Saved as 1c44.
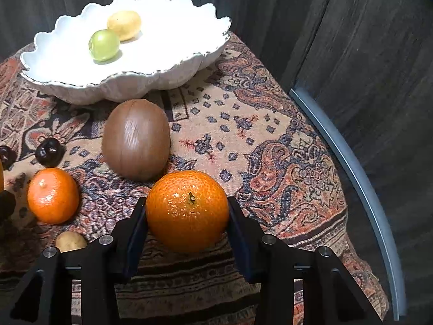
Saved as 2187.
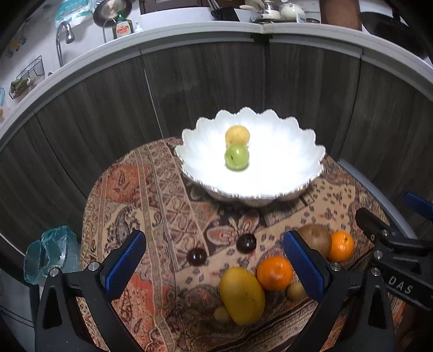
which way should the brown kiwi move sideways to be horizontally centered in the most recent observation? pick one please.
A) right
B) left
B
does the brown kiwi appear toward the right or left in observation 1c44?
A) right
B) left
B
